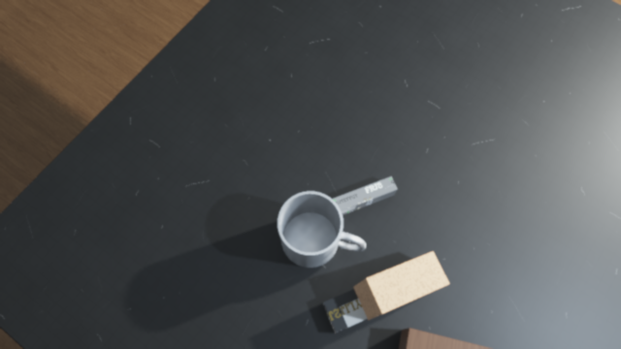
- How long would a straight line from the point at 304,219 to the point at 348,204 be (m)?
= 0.07
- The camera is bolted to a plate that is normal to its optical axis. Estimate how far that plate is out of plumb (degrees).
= 70
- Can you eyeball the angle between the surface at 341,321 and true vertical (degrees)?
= 90
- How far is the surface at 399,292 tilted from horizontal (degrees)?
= 16
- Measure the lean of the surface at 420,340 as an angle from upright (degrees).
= 90
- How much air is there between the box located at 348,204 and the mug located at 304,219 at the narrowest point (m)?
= 0.01
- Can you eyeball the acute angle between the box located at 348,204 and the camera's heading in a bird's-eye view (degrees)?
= 67
